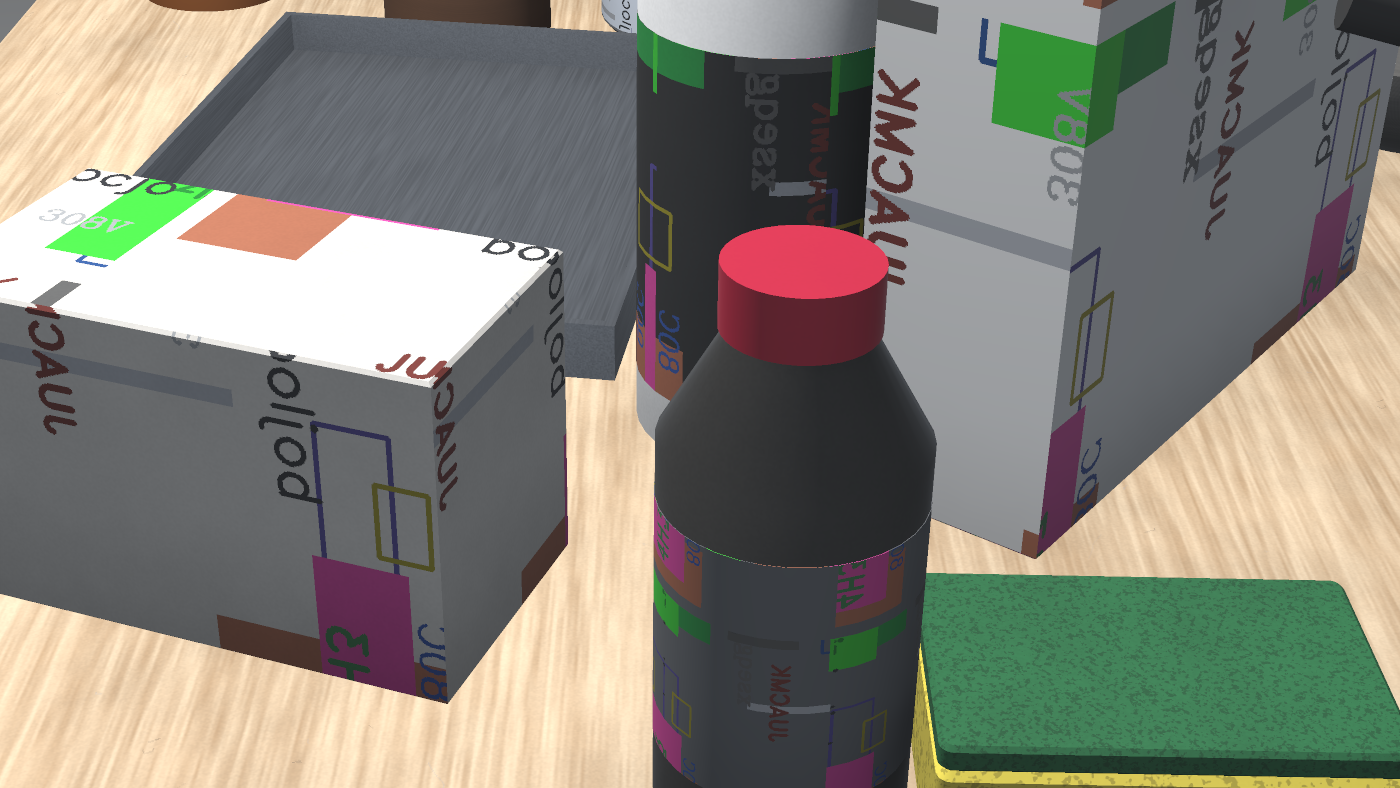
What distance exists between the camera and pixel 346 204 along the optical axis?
25.82 inches

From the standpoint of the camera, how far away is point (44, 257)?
1.463 ft

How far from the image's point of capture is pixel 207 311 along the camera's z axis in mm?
425

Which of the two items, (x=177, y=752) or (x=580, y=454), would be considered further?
(x=580, y=454)

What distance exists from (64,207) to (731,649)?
199 mm

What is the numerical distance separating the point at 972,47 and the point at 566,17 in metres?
0.402

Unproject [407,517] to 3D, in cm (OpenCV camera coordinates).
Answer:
(-6.0, 2.5, 41.8)

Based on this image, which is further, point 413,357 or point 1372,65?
point 1372,65

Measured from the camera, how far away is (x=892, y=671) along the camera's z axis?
1.261ft

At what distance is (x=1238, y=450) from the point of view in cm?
53.8

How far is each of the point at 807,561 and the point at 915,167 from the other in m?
0.136

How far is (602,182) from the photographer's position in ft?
2.213

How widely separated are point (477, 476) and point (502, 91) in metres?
0.339

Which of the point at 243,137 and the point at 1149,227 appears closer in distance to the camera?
the point at 1149,227

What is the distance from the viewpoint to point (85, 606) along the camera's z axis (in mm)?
463

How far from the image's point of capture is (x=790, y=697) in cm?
37.7

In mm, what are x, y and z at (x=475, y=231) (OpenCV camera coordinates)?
(-70, -51, 640)
